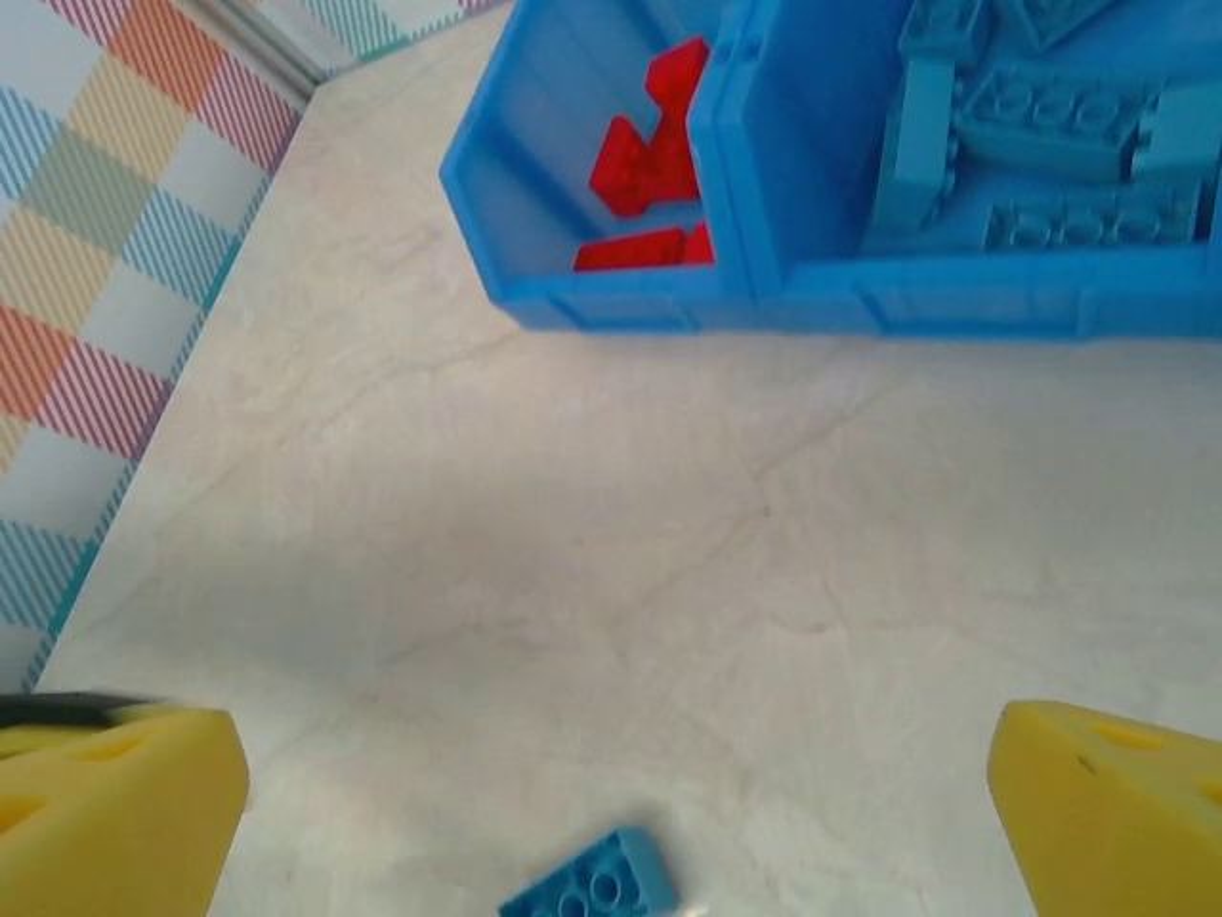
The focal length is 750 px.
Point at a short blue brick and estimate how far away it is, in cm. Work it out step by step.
Location: (948, 37)
Edges: (902, 34), (990, 34)
Size in the image = 990 - 902 = 88 px
Real size ≈ 3.6 cm
Depth = focal length * real size / size in the image = 750 * 3.6 / 88 = 30.7 cm
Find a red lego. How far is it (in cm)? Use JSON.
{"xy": [652, 249], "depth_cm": 37.7}
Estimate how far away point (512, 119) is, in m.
0.37
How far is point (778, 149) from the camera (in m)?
0.27
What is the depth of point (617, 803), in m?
0.30
